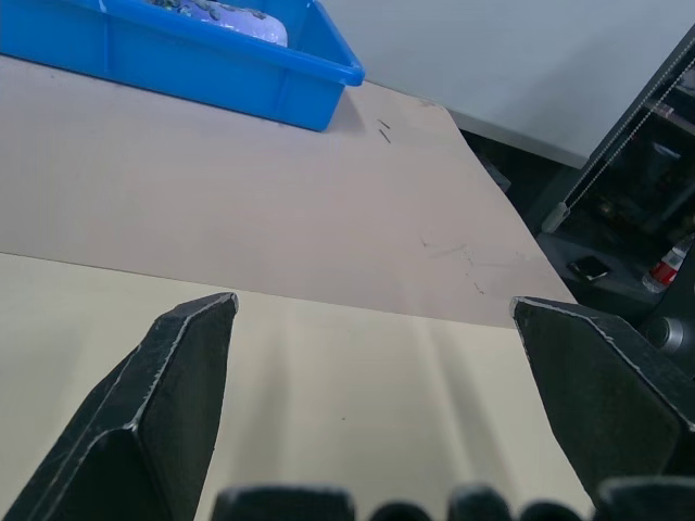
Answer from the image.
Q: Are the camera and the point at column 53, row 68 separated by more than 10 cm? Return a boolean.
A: True
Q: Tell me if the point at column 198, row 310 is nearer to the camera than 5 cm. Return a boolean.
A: False
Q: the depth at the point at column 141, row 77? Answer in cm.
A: 30.1 cm.
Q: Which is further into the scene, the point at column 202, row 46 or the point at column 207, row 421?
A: The point at column 202, row 46.
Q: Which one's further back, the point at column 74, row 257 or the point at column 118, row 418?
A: The point at column 74, row 257.
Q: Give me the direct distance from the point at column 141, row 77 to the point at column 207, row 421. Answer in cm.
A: 29.8 cm.
